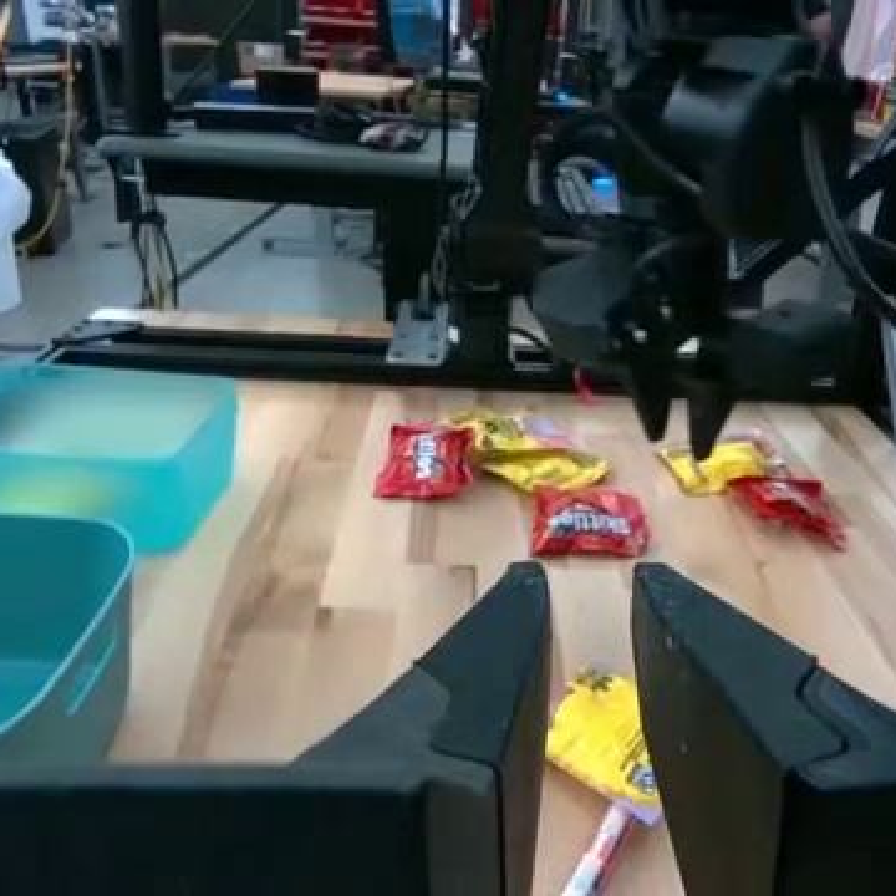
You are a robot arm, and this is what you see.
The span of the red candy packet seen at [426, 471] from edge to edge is 0.059 m.
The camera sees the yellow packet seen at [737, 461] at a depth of 0.610 m.
